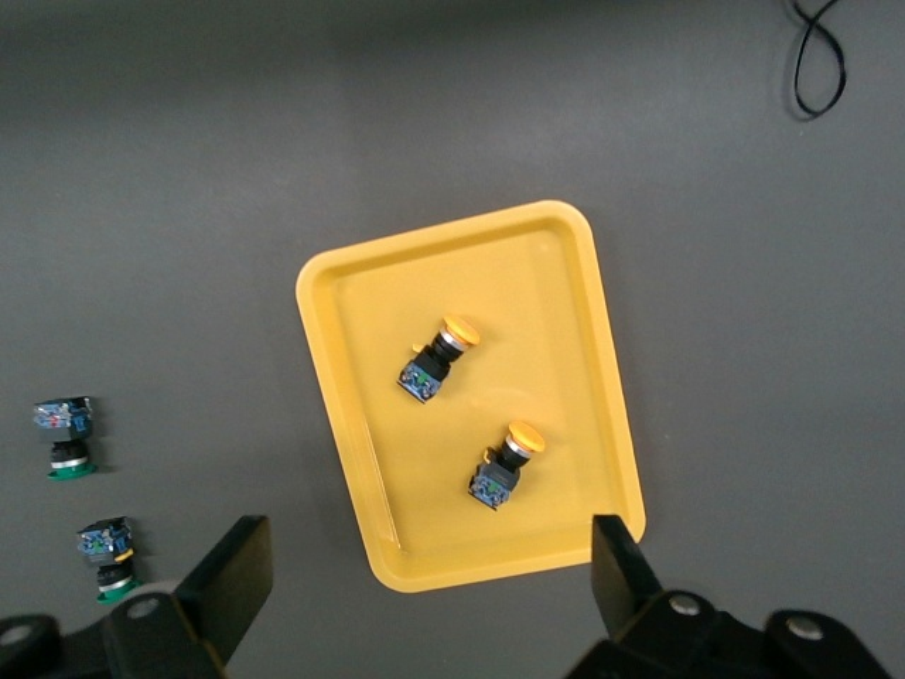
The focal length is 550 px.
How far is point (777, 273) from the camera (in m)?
0.486
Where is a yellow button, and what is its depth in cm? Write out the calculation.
Location: (523, 432)
Edge pixels: (510, 424), (542, 450)
Size in pixels = √((542 - 510)² + (450 - 424)²) = 41 px
Real size ≈ 3.7 cm
Depth = focal length × real size / size in pixels = 550 × 3.7 / 41 = 49.6 cm
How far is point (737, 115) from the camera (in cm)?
46.7
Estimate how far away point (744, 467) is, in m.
0.517
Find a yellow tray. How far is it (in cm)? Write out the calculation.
Location: (514, 269)
Edge pixels: (435, 227), (516, 573)
Size in pixels = √((516 - 435)² + (573 - 227)²) = 355 px
Real size ≈ 33.1 cm
Depth = focal length × real size / size in pixels = 550 × 33.1 / 355 = 51.3 cm
